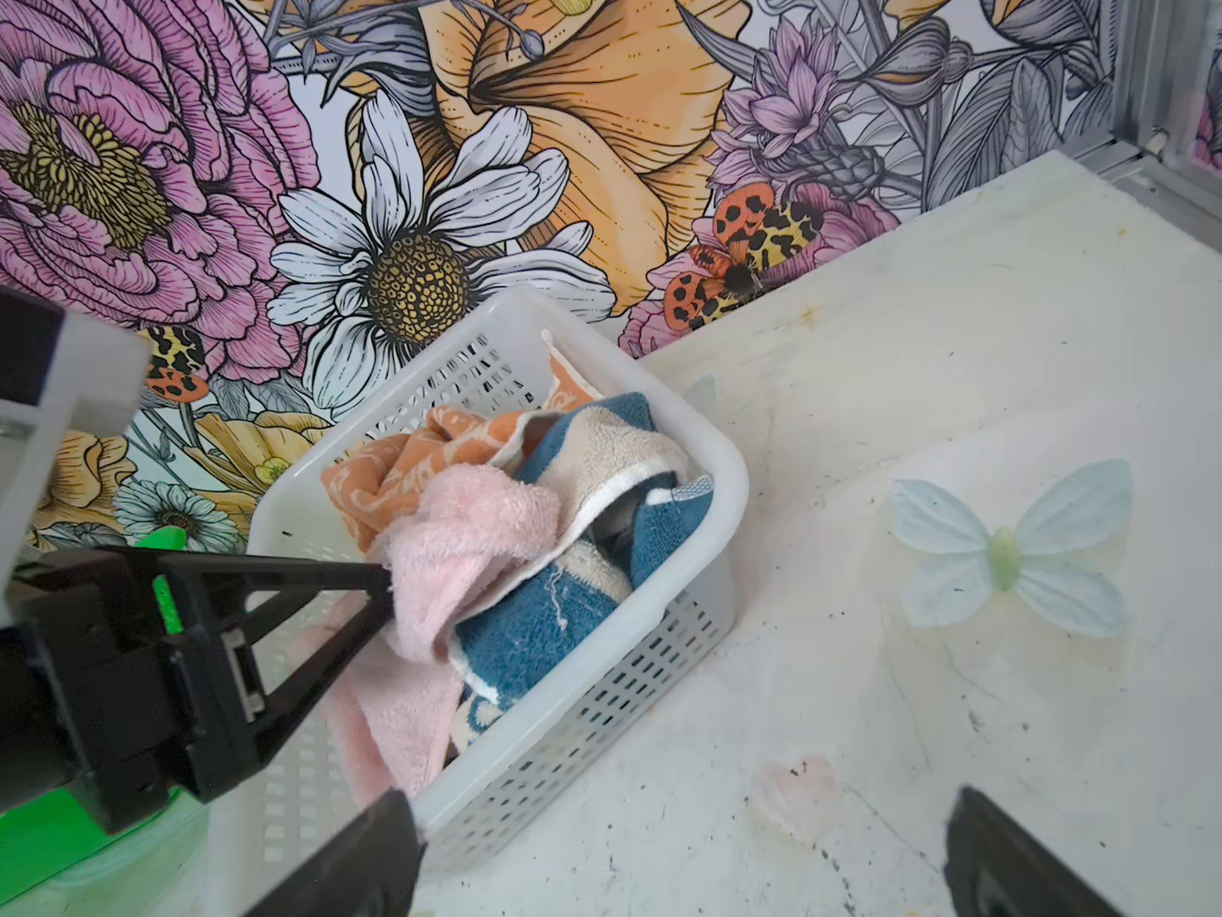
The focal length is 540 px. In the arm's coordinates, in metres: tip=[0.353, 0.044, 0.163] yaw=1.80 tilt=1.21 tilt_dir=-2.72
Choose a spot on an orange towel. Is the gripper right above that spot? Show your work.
Orange towel: pixel (381, 471)
Spot straight below the gripper: (858, 912)
Error right in the picture ≈ -0.243 m
Error up in the picture ≈ 0.229 m
Picture right, in the arm's axes = (cos(yaw), sin(yaw)) = (cos(1.80), sin(1.80)) = (-0.227, 0.974)
Picture up, in the arm's axes = (-sin(yaw), cos(yaw)) = (-0.974, -0.227)
Move = error right * picture right + error up * picture up = -0.243 * (-0.227, 0.974) + 0.229 * (-0.974, -0.227) = (-0.168, -0.289) m
Target = tip + move = (0.353, 0.044) + (-0.168, -0.289) = (0.185, -0.245) m
Distance to move = sqrt((-0.168)^2 + (-0.289)^2) = 0.334 m
Lined up (within 0.02 m)? 0.334 >= 0.02, so no
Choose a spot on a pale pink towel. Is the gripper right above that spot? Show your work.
Pale pink towel: pixel (482, 525)
Spot straight below the gripper: (858, 912)
Error right in the picture ≈ -0.085 m
Error up in the picture ≈ 0.102 m
Picture right, in the arm's axes = (cos(yaw), sin(yaw)) = (cos(1.80), sin(1.80)) = (-0.227, 0.974)
Picture up, in the arm's axes = (-sin(yaw), cos(yaw)) = (-0.974, -0.227)
Move = error right * picture right + error up * picture up = -0.085 * (-0.227, 0.974) + 0.102 * (-0.974, -0.227) = (-0.080, -0.106) m
Target = tip + move = (0.353, 0.044) + (-0.080, -0.106) = (0.273, -0.062) m
Distance to move = sqrt((-0.080)^2 + (-0.106)^2) = 0.133 m
Lined up (within 0.02 m)? 0.133 >= 0.02, so no
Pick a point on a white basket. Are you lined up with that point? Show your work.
White basket: pixel (482, 370)
Spot straight below the gripper: (858, 912)
Error right in the picture ≈ -0.218 m
Error up in the picture ≈ 0.351 m
Picture right, in the arm's axes = (cos(yaw), sin(yaw)) = (cos(1.80), sin(1.80)) = (-0.227, 0.974)
Picture up, in the arm's axes = (-sin(yaw), cos(yaw)) = (-0.974, -0.227)
Move = error right * picture right + error up * picture up = -0.218 * (-0.227, 0.974) + 0.351 * (-0.974, -0.227) = (-0.292, -0.292) m
Target = tip + move = (0.353, 0.044) + (-0.292, -0.292) = (0.061, -0.248) m
Distance to move = sqrt((-0.292)^2 + (-0.292)^2) = 0.413 m
Lined up (within 0.02 m)? 0.413 >= 0.02, so no
